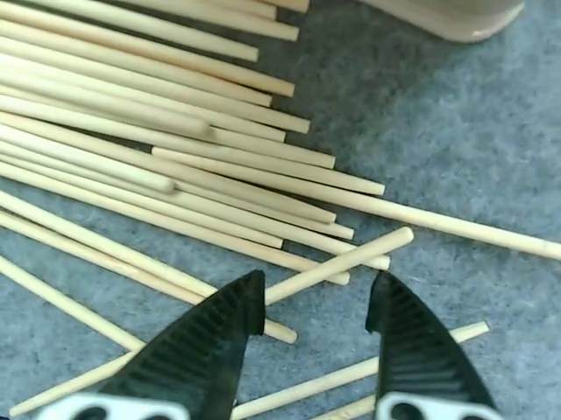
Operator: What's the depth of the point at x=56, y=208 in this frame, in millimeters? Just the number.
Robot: 159
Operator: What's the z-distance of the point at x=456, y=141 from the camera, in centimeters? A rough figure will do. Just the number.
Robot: 14
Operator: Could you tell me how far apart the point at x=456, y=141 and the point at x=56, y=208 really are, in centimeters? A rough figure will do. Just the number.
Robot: 15
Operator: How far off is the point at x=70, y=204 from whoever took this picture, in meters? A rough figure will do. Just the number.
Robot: 0.16
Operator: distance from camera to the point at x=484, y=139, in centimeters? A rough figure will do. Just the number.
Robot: 14
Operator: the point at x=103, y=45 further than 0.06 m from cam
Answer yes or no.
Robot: Yes.
